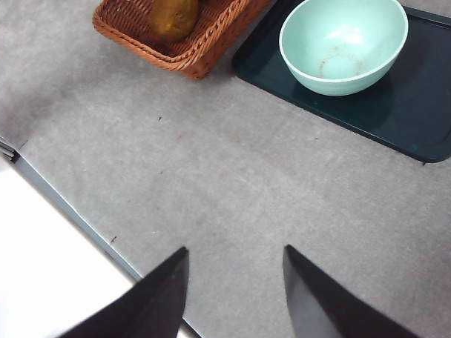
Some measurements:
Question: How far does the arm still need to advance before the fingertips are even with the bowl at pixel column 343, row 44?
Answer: 12.1 inches.

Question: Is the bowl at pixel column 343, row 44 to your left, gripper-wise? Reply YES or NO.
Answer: NO.

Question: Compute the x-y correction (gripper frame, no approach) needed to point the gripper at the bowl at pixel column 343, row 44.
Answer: Right: 4.9 inches and up: 2.9 inches.

